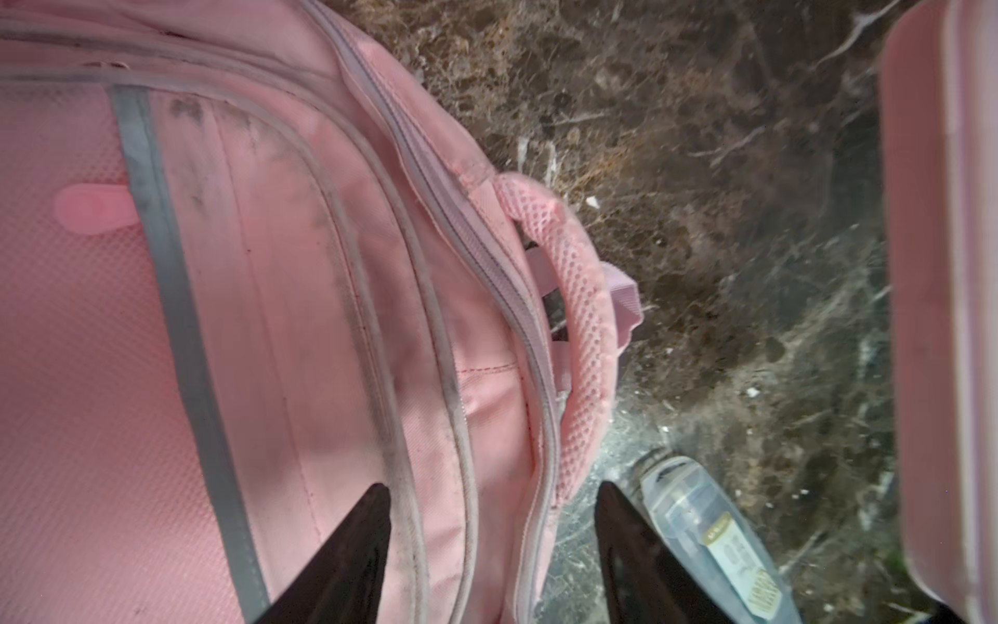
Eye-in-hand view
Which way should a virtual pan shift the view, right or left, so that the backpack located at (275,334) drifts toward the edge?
right
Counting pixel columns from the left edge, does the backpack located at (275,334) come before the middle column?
yes
